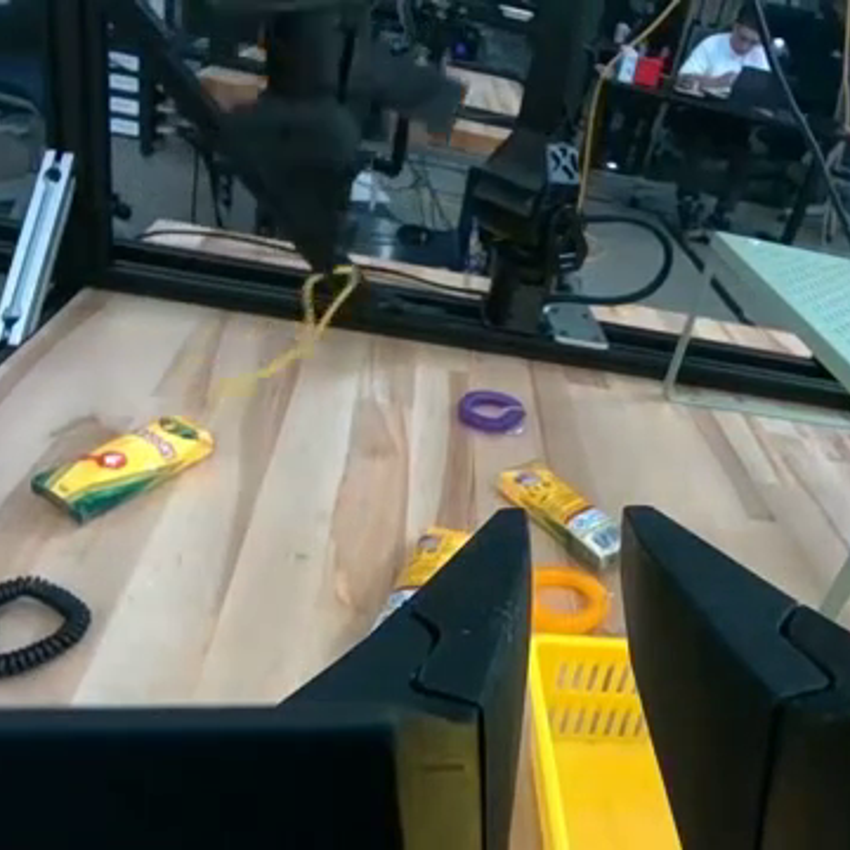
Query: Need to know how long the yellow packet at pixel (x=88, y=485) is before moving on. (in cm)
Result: Looks like 9.5 cm.
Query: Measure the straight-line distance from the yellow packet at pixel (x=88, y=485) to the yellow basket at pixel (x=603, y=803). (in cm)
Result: It comes to 30.0 cm.
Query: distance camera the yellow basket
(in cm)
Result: The camera is 32.5 cm from the yellow basket.
